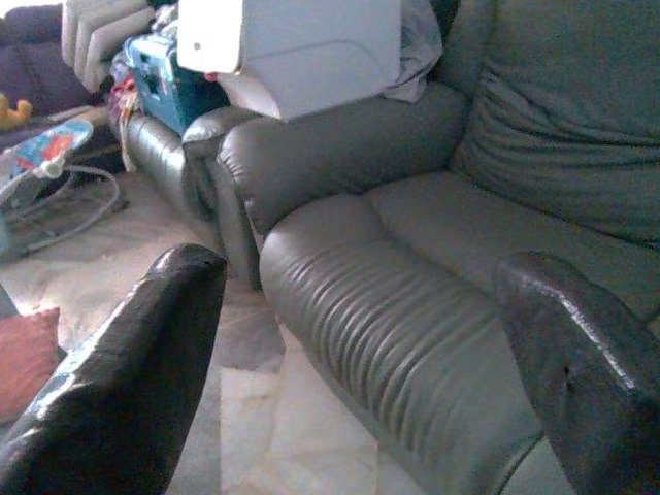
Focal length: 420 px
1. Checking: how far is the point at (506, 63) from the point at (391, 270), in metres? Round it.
about 0.51 metres
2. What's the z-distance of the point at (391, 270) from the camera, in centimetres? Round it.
about 64 centimetres
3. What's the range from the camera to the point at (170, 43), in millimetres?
about 1065 millimetres
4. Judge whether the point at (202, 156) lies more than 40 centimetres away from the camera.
yes
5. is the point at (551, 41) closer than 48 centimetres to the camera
no
